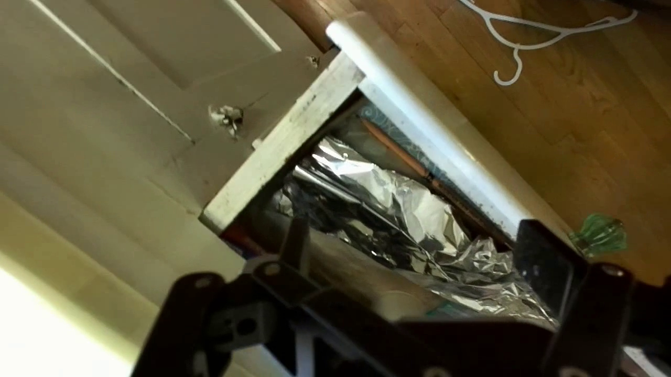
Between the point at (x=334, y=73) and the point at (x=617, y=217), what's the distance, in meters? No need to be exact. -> about 1.12 m
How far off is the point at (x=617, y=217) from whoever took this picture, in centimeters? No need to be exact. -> about 103 cm
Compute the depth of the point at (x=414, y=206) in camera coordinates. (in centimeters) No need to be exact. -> about 32 cm
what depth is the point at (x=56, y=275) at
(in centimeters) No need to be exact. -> about 16 cm
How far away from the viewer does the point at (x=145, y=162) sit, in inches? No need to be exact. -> about 10 in
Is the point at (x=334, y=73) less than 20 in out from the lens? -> yep
